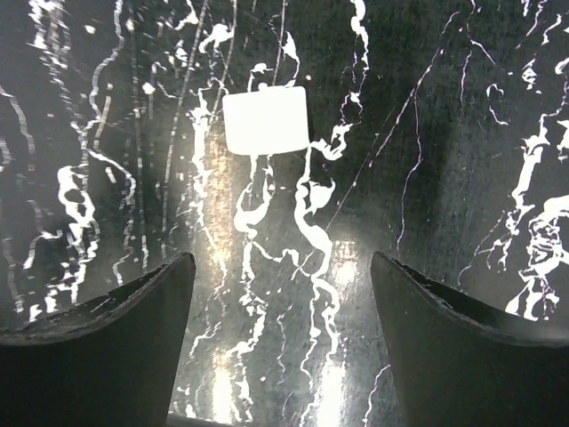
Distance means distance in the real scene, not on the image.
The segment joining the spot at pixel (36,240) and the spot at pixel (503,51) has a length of 33.1 cm.
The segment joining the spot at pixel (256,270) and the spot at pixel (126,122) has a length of 12.9 cm.
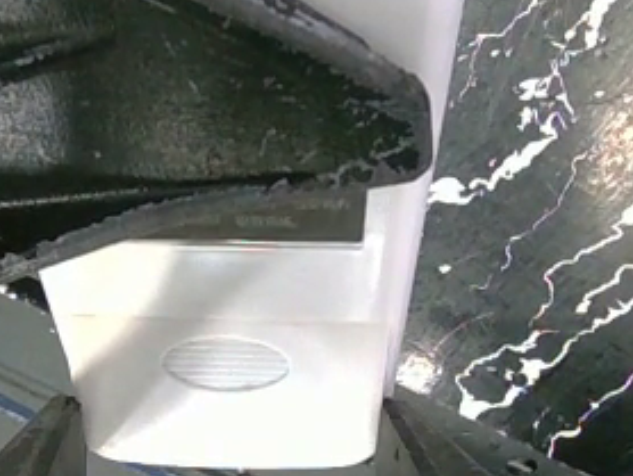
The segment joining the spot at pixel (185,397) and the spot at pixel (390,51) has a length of 7.1 cm.
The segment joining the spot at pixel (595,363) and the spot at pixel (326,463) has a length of 19.3 cm.
